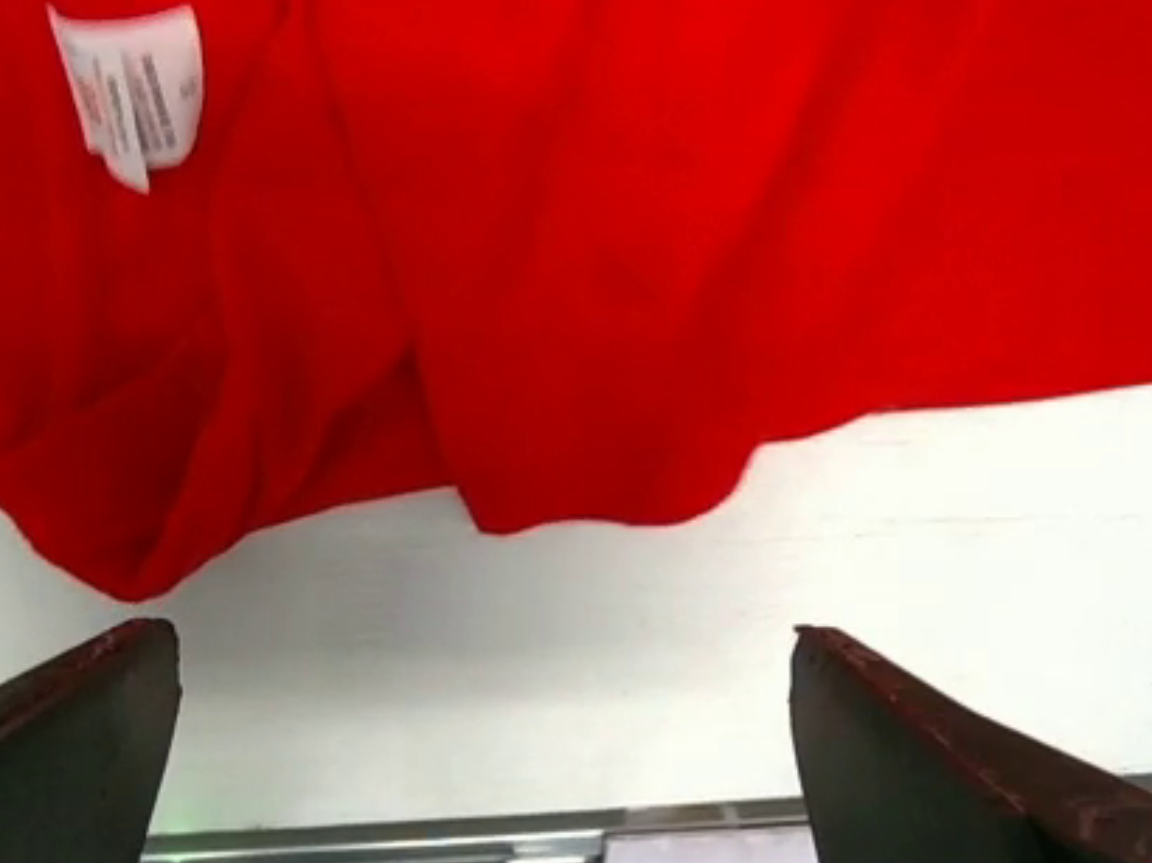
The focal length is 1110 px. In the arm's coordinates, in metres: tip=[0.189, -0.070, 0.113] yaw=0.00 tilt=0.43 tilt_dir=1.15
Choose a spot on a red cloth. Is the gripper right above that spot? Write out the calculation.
Red cloth: pixel (625, 164)
Going straight down, the gripper lands at: (411, 392)
Offset right in the image ≈ 0.045 m
Offset up in the image ≈ 0.045 m
Image right, in the arm's axes = (cos(yaw), sin(yaw)) = (cos(0.00), sin(0.00)) = (1.000, 0.000)
Image up, in the arm's axes = (-sin(yaw), cos(yaw)) = (0.000, 1.000)
Move = offset right × image right + offset up × image up = 0.045 × (1.000, 0.000) + 0.045 × (0.000, 1.000) = (0.045, 0.045) m
New position = tip + move = (0.189, -0.070) + (0.045, 0.045) = (0.234, -0.025) m
Length of the move = √(0.045² + 0.045²) = 0.064 m
Lined up (within 0.02 m)? 0.064 ≥ 0.02, so no
